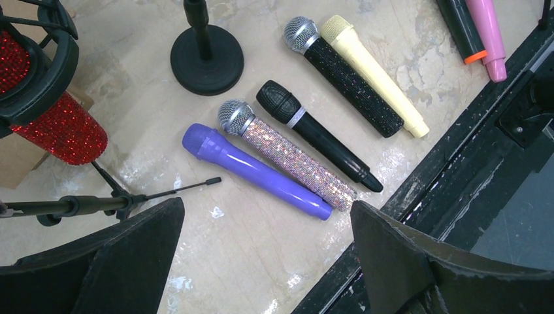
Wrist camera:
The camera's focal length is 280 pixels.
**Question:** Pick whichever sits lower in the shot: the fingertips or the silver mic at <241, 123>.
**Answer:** the fingertips

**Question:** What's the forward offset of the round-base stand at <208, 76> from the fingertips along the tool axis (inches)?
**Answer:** 11.4

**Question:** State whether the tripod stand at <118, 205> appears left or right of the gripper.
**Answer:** left

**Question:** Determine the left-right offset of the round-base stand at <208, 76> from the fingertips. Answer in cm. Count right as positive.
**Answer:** -10.0

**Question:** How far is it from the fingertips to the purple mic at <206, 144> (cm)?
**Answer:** 25.0

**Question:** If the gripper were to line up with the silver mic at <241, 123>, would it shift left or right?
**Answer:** left

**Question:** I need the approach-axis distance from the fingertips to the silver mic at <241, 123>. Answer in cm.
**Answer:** 21.3

